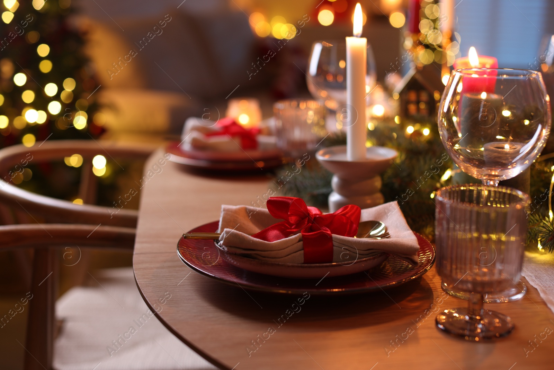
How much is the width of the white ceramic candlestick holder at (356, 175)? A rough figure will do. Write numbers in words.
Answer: Four inches
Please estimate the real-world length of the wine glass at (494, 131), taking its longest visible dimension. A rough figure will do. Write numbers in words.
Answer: Nine inches
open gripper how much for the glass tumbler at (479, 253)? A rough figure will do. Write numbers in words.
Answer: Three inches
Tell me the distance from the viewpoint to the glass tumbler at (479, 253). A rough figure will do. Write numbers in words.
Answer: Twenty-eight inches
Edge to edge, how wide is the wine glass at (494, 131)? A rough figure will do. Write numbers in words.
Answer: Four inches
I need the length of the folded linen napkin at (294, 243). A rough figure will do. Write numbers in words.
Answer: Eight inches
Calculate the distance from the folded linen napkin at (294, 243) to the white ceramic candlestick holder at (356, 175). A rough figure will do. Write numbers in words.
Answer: Nine inches
